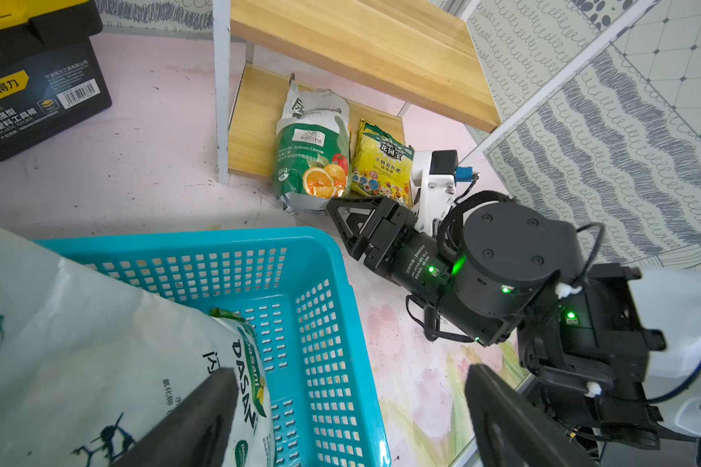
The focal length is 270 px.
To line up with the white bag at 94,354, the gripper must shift left.
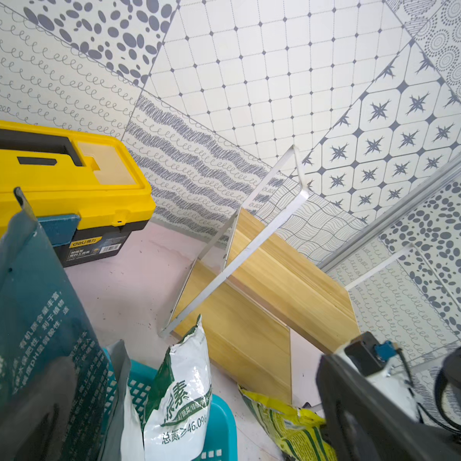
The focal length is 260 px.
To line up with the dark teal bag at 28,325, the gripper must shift left.
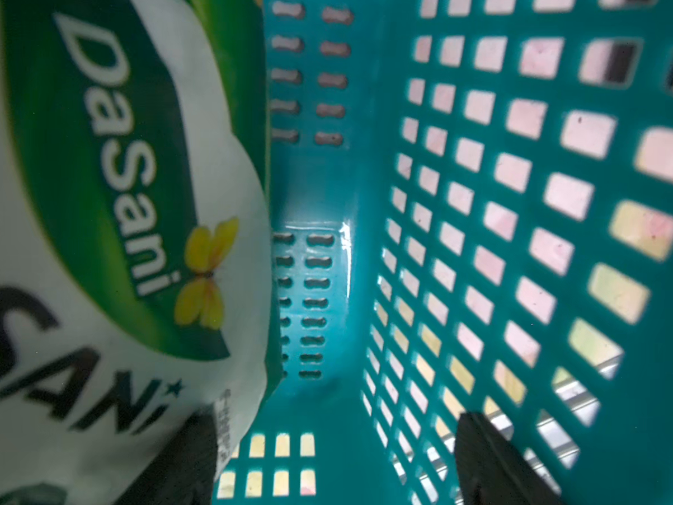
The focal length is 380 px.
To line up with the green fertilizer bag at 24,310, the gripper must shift left.
